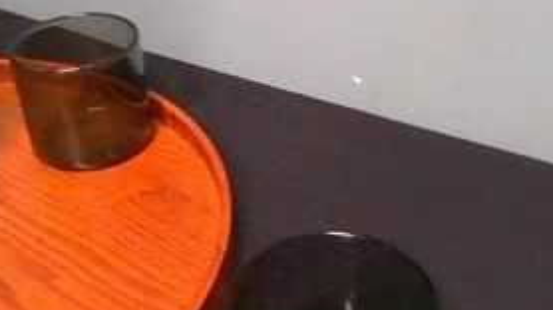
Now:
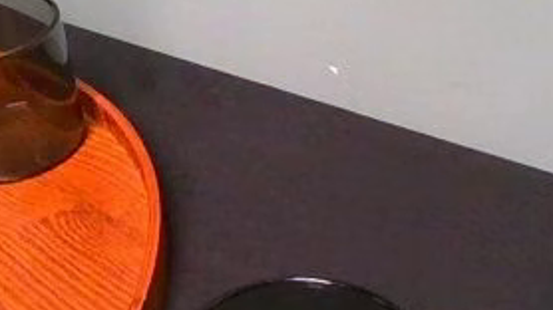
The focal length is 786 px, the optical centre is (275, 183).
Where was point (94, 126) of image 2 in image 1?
[160, 126]
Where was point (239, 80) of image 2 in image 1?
[276, 90]
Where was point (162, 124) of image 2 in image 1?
[214, 125]
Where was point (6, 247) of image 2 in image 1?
[101, 218]
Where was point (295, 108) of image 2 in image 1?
[325, 112]
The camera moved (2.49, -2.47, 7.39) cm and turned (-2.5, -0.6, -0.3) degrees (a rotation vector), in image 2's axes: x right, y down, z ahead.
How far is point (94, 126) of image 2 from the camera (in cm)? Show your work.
Same point in image 1: (160, 126)
Lens distortion: small
With the camera's turn undone = (160, 126) rotated by (2.5, 0.6, 0.3) degrees = (168, 91)
Shift in x = 168 - 94 = 74 px
Pixels from centre = 168 - 275 = -107 px
Depth = (focal length × move right - pixels from centre × move ahead) / shift = (786 × 2.49 - (-107) × 7.39) / 74 = (1957.14 - (-790.73)) / 74 = 2747.87 / 74 = 37.1 cm
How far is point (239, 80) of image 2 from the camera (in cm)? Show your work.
Same point in image 1: (276, 90)
Lens distortion: small
With the camera's turn undone = (276, 90) rotated by (2.5, 0.6, 0.3) degrees = (285, 55)
Shift in x = 285 - 239 = 46 px
Pixels from centre = 285 - 275 = 10 px
Depth = (focal length × move right - pixels from centre × move ahead) / shift = (786 × 2.49 - 10 × 7.39) / 46 = (1957.14 - 73.9) / 46 = 1883.24 / 46 = 40.9 cm
